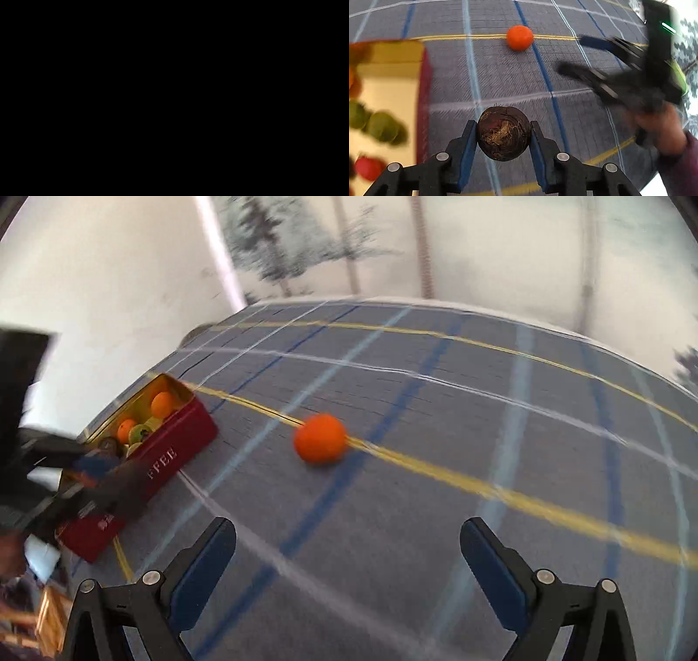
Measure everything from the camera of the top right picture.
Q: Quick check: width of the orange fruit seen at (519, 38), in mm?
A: It's about 42 mm across.
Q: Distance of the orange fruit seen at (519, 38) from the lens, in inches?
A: 9.1 in from the camera.
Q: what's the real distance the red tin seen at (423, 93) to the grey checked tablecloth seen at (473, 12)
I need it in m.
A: Close to 0.184 m.
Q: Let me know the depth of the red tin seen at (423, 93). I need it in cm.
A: 16.0 cm or so.
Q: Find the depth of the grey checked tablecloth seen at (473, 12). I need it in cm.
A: Looks like 27.9 cm.
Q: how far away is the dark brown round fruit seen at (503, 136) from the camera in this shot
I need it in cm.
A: I'd say 10.0 cm.
